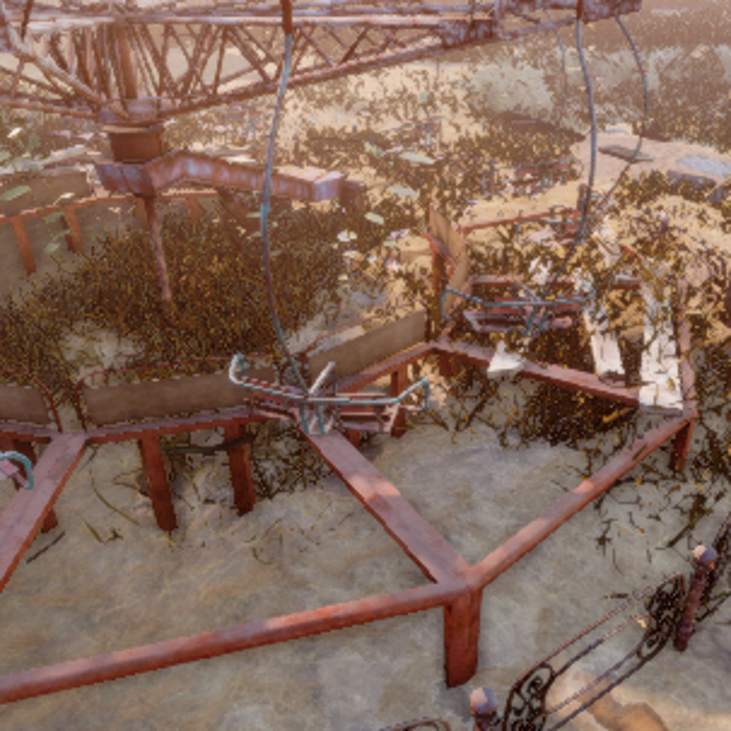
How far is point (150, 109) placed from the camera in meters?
8.32

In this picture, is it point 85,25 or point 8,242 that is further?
point 8,242

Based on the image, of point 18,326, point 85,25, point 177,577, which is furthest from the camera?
point 18,326

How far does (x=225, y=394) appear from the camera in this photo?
6.71m

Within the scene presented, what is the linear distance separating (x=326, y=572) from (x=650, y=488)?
9.96 feet

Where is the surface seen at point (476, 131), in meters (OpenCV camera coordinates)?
(2.67, -5.27, 18.27)

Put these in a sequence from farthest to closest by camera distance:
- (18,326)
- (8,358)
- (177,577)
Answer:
(18,326) > (8,358) > (177,577)

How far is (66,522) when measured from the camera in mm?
7553

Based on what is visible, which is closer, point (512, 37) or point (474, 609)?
point (474, 609)

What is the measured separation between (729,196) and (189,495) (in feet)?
40.7

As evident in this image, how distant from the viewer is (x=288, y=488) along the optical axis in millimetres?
7498

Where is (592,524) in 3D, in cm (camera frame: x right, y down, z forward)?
(199, 140, 642)

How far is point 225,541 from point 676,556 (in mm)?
3902

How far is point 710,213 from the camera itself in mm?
14494

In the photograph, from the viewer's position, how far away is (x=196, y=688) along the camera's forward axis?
541 cm

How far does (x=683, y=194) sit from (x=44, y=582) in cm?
1345

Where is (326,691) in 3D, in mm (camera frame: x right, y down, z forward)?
(-255, 2286, 5242)

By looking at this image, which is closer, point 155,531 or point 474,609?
point 474,609

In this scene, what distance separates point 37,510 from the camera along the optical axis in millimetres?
5733

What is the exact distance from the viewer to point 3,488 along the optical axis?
26.6 feet

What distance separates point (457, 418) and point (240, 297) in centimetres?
346

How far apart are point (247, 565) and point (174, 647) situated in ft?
6.67

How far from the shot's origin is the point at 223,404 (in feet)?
22.1
